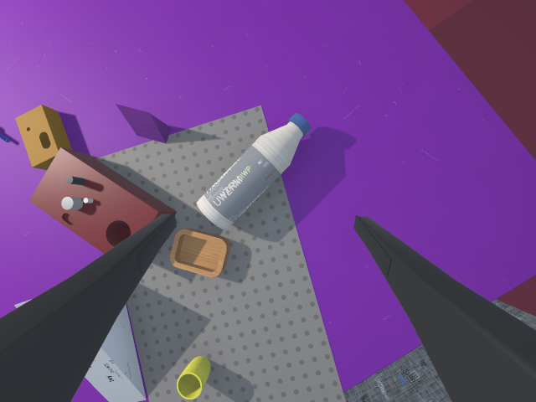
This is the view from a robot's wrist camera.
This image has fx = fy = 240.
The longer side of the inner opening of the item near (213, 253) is 62 mm.
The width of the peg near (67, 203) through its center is 17 mm.
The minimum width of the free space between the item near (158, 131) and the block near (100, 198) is 65 mm.
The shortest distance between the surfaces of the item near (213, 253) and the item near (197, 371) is 117 mm.
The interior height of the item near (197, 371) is 32 mm.
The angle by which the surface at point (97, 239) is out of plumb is 90°.
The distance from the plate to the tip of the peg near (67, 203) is 15 mm.
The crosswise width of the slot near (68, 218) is 11 mm.
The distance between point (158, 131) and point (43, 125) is 183 mm.
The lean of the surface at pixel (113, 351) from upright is 0°.
